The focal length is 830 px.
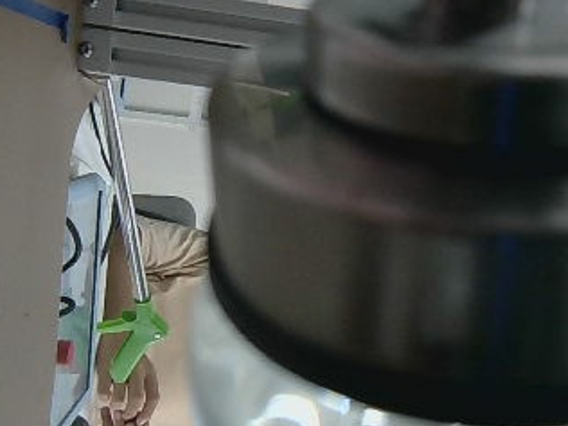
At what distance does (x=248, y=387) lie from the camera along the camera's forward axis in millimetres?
306

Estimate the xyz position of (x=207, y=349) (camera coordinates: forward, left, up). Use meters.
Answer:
(0.339, 0.031, -0.055)

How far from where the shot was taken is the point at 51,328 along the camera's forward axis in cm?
60.4

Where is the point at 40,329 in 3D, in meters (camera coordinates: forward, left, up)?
(0.577, 0.164, -0.079)

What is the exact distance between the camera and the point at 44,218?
21.75 inches

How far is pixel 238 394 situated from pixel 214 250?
0.084 metres

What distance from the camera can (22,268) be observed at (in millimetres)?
520

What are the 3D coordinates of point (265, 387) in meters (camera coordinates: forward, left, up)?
(0.301, 0.007, -0.063)

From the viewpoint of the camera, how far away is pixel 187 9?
564 millimetres

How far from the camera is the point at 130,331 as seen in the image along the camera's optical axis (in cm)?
117.2

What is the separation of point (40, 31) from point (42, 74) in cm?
2.5

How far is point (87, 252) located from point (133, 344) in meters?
0.189

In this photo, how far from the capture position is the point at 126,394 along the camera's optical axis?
1.327 meters

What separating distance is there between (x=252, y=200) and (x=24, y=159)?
0.206m

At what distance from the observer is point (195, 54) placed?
1.866ft

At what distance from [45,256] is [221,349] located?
0.896 feet

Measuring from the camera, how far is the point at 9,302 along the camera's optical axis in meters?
0.503
